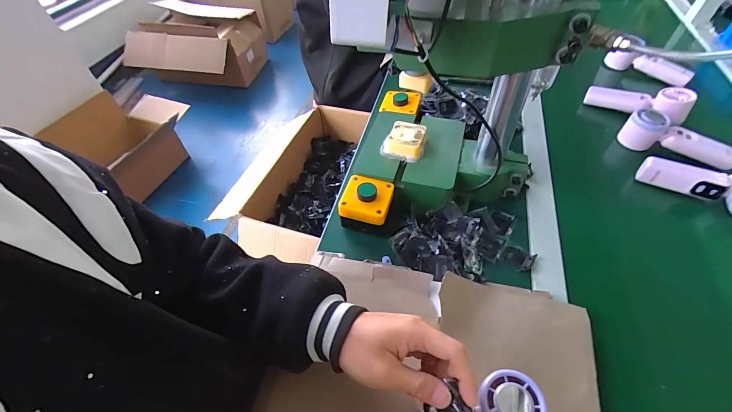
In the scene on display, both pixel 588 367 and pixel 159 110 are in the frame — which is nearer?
pixel 588 367

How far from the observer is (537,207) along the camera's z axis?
51.1cm

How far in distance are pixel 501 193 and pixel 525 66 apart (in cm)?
22.0

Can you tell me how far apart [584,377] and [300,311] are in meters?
0.308

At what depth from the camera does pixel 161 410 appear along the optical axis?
24.1 cm

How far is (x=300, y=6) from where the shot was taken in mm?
927

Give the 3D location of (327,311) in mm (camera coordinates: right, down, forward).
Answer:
(-37, 100, 312)

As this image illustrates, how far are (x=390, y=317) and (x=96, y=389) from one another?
0.698 feet

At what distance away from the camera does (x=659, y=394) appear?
0.531 metres

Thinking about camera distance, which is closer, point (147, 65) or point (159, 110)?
point (159, 110)

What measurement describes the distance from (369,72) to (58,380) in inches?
34.52

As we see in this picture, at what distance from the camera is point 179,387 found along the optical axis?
262mm

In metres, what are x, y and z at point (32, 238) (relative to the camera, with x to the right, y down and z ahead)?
(-0.198, 0.019, 0.195)

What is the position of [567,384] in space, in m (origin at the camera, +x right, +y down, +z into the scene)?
(0.214, 0.190, 0.349)

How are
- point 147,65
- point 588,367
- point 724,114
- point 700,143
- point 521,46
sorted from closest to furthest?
point 521,46, point 588,367, point 700,143, point 724,114, point 147,65

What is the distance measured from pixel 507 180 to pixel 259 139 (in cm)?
153.4

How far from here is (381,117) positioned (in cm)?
60.2

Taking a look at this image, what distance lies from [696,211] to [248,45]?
7.513 feet

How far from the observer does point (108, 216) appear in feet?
0.810

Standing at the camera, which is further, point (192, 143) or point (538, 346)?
point (192, 143)

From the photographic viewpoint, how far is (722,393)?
0.483 metres

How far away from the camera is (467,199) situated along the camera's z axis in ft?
1.700

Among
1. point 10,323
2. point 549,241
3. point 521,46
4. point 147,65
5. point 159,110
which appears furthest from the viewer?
point 147,65
